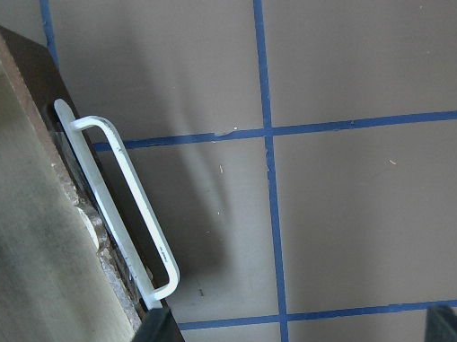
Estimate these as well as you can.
How far across, left or right, is the handle at pixel (x=73, y=126) from the jaws, in centimeters? Use signs: + is right.

-17.4

Camera-to-handle at pixel (x=73, y=126) range, in centimeters?

34.0

